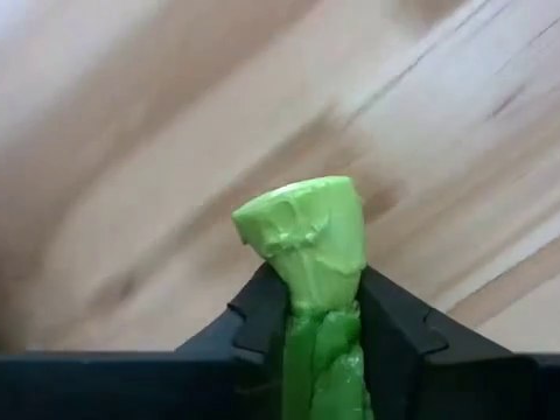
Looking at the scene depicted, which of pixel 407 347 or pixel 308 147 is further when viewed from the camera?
pixel 308 147

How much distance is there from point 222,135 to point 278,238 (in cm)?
7.5

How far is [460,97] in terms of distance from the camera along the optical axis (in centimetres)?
14.2

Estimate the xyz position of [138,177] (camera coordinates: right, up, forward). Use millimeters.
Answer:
(-57, 13, 154)

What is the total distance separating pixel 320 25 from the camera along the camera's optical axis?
143 millimetres

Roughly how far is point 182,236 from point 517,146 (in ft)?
0.45

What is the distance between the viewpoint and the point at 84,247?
159 mm

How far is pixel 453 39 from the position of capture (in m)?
0.14

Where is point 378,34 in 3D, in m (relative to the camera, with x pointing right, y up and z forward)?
(0.037, 0.066, 0.141)

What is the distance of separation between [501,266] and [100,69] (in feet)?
0.58

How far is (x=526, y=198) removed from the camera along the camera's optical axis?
0.473 feet

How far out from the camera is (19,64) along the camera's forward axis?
0.15 metres

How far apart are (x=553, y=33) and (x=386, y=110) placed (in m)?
0.07

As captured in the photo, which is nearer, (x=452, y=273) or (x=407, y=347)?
(x=407, y=347)

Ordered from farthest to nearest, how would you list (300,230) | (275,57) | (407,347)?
1. (275,57)
2. (300,230)
3. (407,347)

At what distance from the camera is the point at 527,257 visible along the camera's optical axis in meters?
0.15

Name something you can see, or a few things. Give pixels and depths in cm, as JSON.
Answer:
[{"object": "green pods", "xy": [315, 263], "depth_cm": 8.7}]

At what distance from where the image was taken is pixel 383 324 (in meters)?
0.07
